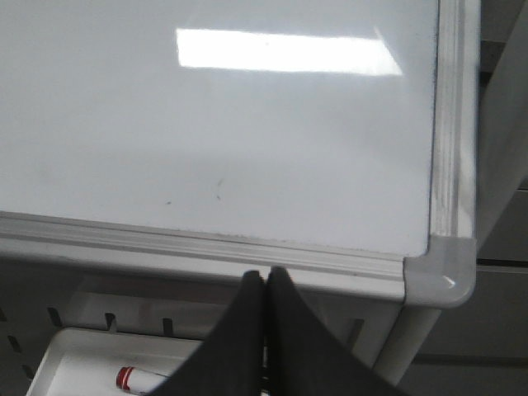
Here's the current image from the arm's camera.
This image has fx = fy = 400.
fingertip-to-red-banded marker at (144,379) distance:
22 cm.
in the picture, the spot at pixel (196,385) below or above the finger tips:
Below.
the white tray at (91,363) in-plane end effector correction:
Left by 13 cm / down by 15 cm.
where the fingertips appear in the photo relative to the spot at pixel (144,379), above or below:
Above.
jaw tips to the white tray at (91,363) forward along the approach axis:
13 cm.
